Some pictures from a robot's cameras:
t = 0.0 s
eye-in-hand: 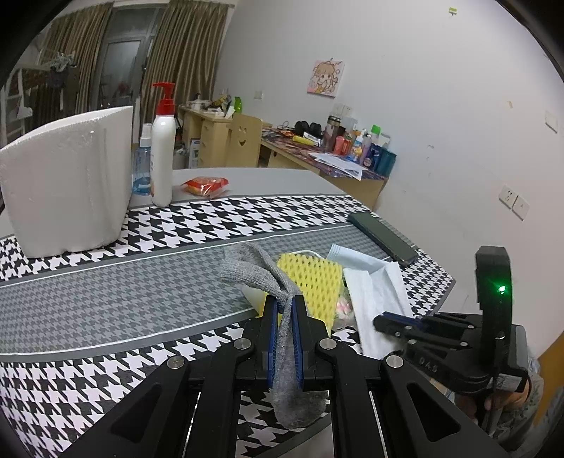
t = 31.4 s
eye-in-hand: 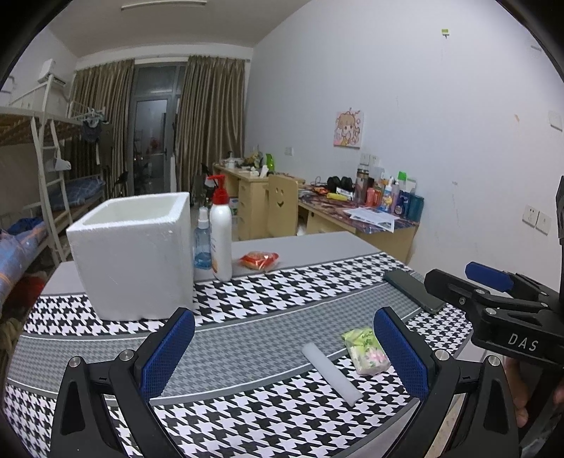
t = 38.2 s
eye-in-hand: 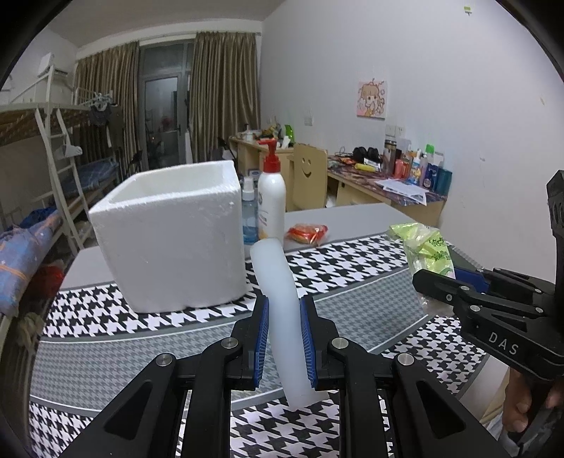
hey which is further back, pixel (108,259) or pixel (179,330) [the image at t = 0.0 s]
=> pixel (108,259)
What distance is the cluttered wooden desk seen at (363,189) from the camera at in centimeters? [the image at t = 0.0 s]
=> 99.2cm
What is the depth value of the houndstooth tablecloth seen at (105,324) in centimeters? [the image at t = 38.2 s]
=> 22.0cm
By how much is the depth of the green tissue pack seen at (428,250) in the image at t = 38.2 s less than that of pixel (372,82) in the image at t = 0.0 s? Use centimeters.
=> 81.3cm
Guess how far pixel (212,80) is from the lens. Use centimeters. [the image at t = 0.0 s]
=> 266.2cm
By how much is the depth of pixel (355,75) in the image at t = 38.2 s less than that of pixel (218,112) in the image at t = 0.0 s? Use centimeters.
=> 36.3cm
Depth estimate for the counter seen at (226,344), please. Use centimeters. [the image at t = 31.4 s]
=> 27.0cm
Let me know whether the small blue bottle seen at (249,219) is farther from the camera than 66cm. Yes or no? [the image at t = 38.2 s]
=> no
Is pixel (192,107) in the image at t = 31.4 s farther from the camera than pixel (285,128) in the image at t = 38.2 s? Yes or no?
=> yes
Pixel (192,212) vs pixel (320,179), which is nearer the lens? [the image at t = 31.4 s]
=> pixel (320,179)
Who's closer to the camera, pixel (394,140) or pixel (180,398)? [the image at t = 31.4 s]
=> pixel (180,398)
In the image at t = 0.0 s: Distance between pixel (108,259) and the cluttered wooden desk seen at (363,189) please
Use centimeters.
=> 104.0cm
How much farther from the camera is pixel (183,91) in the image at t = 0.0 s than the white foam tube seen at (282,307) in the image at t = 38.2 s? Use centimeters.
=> 243.0cm
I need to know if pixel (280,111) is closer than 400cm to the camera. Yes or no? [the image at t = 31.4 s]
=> yes
